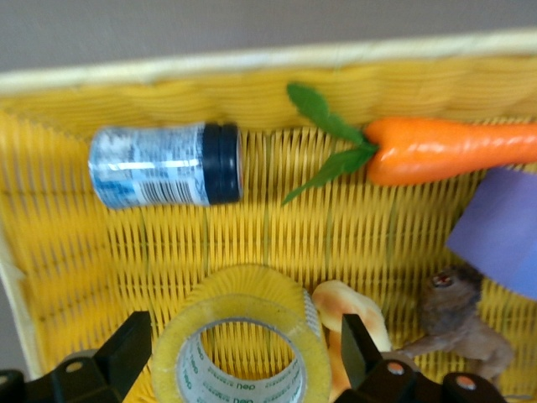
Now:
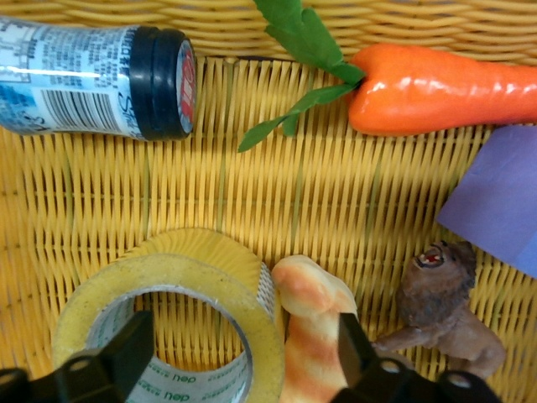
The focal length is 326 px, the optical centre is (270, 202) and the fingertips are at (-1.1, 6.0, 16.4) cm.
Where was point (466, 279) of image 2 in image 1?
[474, 294]
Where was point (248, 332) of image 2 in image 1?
[301, 349]
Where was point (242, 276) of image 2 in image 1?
[292, 305]
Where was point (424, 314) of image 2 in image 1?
[441, 324]
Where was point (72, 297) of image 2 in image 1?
[164, 330]
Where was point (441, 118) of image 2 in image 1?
[443, 171]
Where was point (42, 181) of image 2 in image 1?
[123, 236]
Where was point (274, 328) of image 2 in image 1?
[321, 345]
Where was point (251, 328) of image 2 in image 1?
[303, 346]
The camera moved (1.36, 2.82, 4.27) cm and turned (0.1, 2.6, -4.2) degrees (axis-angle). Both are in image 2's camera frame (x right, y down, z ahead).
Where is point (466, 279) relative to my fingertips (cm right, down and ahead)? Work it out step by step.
Match in image 1: (474, 294)
Lens distortion: small
Without the rotation = (474, 294) rotated by (-0.1, -2.6, 4.2) degrees = (447, 306)
Shift in y = 306 − 279 = 27 px
Pixels from centre = 306 − 202 = 104 px
Depth = (focal length × move down − pixels from centre × move ahead) ÷ shift = (326 × 2.82 − 104 × 4.27) ÷ 27 = (919.32 − 444.08) ÷ 27 = 475.24 ÷ 27 = 17.6 cm
Right of the camera = (x − centre x) × depth ÷ focal length = (466 − 270) × 17.6 ÷ 326 = 10.6 cm
Down from the camera = (y − centre y) × depth ÷ focal length = (279 − 202) × 17.6 ÷ 326 = 4.2 cm
From the fingertips = (right, down, depth) − fingertips = (10.6, 4.2, 17.6) − (-1.1, 6.0, 16.4) = (11.7, -1.8, 1.2) cm
Between the fingers? no
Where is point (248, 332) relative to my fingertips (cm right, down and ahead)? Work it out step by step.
Match in image 1: (301, 349)
Lens distortion: small
Without the rotation = (301, 349) rotated by (-0.1, -2.6, 4.2) degrees = (275, 351)
Shift in x = 275 − 248 = 27 px
Pixels from centre = 275 − 270 = 5 px
Depth = (focal length × move right − pixels from centre × move ahead) ÷ shift = (326 × 1.36 − 5 × 4.27) ÷ 27 = (443.36 − 21.35) ÷ 27 = 422.01 ÷ 27 = 15.6 cm
Right of the camera = (x − centre x) × depth ÷ focal length = (248 − 270) × 15.6 ÷ 326 = -1.1 cm
Down from the camera = (y − centre y) × depth ÷ focal length = (332 − 202) × 15.6 ÷ 326 = 6.2 cm
From the fingertips = (right, down, depth) − fingertips = (-1.1, 6.2, 15.6) − (-1.1, 6.0, 16.4) = (0.0, 0.2, -0.8) cm
Between the fingers? yes
